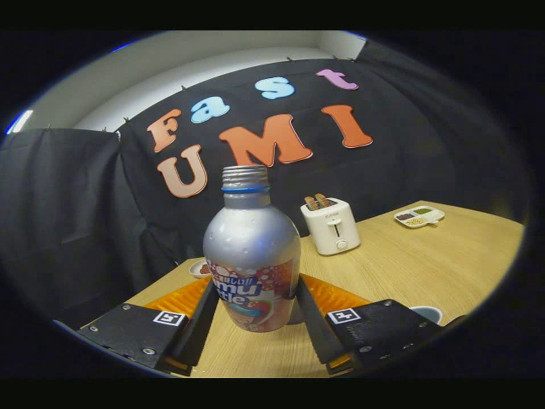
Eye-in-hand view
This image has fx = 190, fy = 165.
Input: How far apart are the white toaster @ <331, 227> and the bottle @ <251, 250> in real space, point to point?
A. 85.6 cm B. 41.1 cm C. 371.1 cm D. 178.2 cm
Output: B
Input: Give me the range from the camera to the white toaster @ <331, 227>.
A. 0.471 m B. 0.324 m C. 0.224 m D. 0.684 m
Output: A
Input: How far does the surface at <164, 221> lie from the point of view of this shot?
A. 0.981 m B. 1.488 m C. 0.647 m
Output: A
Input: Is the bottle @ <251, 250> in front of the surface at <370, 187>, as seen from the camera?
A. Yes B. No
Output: A
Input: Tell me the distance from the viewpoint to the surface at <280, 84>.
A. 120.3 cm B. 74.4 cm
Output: B
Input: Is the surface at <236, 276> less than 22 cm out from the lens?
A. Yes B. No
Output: A
